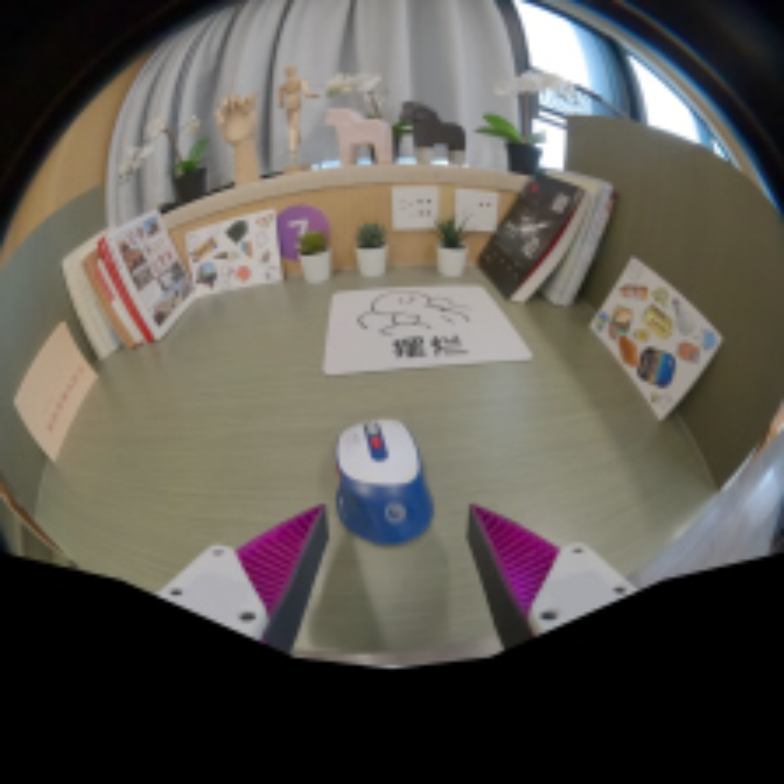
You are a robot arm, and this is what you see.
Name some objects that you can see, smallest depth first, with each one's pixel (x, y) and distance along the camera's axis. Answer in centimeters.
1. blue and white mouse: [383, 495]; 20.0 cm
2. white mouse pad: [421, 327]; 40.5 cm
3. book: [537, 229]; 41.6 cm
4. book: [568, 278]; 42.7 cm
5. purple round sign: [299, 218]; 48.9 cm
6. small potted plant: [313, 246]; 49.1 cm
7. small potted plant: [372, 253]; 49.6 cm
8. small potted plant: [449, 239]; 50.1 cm
9. sticker sheet: [236, 253]; 50.5 cm

